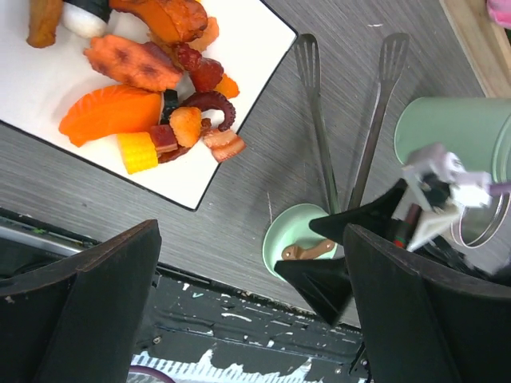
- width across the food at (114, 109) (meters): 0.037
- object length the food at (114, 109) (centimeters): 8.0
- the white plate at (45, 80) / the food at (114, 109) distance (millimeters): 59
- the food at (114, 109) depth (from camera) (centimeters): 25.3
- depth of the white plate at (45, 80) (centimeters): 24.8
